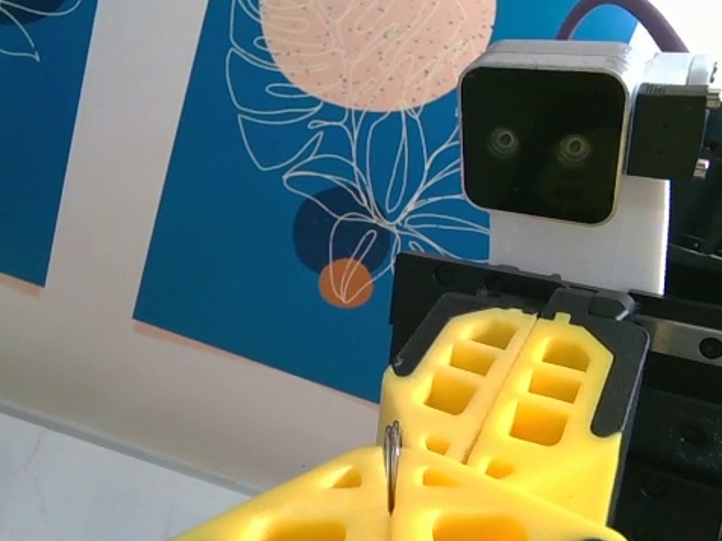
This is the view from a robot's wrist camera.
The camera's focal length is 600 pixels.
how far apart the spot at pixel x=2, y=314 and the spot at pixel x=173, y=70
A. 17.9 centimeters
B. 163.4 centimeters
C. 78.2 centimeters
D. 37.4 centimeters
D.
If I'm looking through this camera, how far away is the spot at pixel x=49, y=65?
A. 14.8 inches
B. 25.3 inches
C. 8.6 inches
B.
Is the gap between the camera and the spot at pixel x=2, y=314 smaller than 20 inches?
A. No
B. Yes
A.
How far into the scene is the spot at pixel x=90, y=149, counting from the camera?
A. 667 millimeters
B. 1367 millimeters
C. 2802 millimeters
A.
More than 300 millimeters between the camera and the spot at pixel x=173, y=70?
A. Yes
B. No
A.
